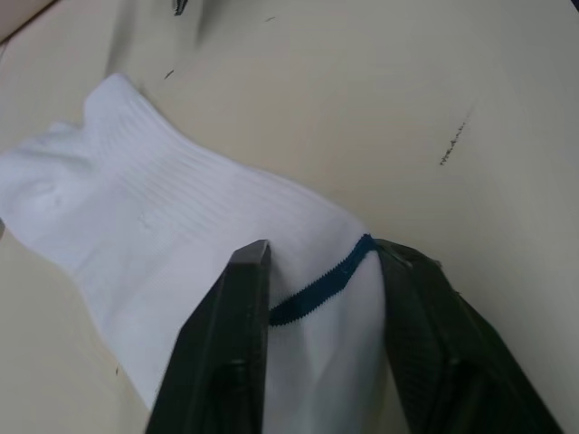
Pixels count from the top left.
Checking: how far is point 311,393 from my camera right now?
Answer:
That's 3 inches.
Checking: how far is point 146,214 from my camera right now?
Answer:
That's 5 inches.
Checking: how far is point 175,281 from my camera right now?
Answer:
That's 5 inches.
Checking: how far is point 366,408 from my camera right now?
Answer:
That's 3 inches.
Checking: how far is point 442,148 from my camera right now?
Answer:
That's 4 inches.
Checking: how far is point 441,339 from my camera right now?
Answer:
That's 2 inches.
